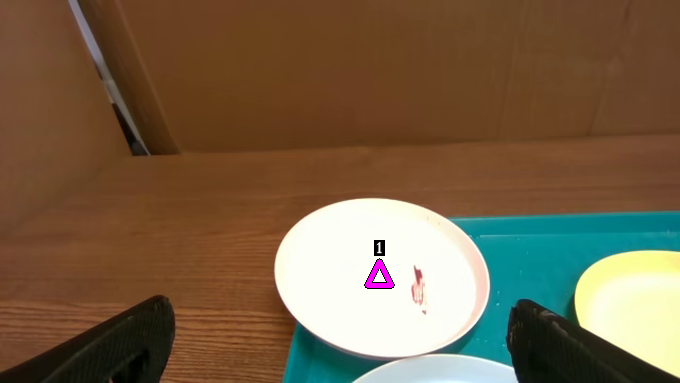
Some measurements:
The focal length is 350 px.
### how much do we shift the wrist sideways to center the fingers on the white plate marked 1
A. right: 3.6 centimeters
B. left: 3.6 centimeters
A.

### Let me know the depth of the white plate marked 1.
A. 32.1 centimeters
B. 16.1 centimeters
A.

